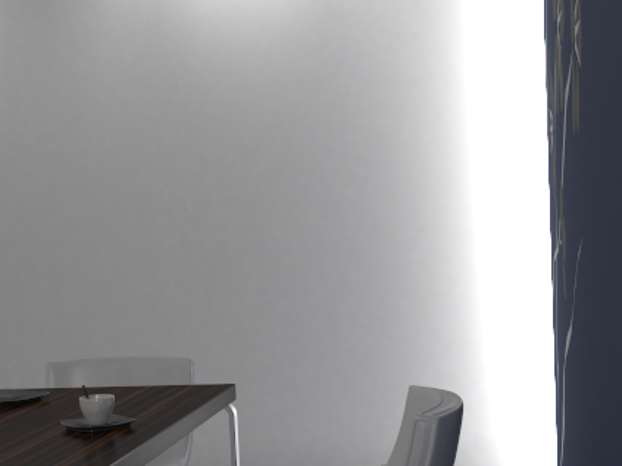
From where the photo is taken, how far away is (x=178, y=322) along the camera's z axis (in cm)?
619

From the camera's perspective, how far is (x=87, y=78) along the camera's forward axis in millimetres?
6231

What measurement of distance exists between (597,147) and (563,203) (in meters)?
1.57

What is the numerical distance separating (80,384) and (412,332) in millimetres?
2106

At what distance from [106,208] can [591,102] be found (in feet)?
12.1

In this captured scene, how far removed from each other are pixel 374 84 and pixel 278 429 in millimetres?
1672

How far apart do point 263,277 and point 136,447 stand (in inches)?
136

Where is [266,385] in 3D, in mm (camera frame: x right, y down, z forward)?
(-209, 724, 6138)

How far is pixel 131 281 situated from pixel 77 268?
277mm

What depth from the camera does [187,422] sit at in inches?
122

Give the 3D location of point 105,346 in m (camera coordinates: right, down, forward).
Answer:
(-0.99, 0.55, 6.25)

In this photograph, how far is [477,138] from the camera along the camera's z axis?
598cm

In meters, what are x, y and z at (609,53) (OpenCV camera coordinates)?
(0.54, -0.32, 2.41)

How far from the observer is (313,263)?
609cm

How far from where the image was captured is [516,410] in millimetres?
5973

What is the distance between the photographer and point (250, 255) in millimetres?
6138

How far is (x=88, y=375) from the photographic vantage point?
435cm

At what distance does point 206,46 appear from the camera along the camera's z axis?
20.2 feet
